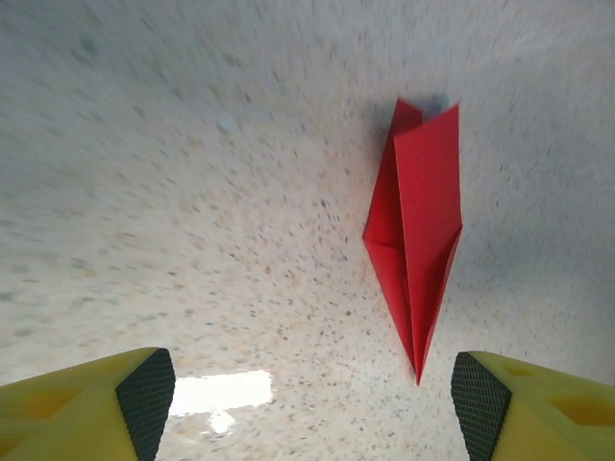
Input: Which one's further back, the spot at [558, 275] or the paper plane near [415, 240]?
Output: The spot at [558, 275].
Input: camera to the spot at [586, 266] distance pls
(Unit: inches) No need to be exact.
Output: 18 in.
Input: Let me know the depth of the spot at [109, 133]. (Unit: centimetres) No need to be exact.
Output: 16 cm.
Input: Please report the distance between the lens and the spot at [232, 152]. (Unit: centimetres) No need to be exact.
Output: 19 cm.
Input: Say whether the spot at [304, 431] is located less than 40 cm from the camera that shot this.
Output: Yep.
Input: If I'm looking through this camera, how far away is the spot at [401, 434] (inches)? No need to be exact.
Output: 11 in.
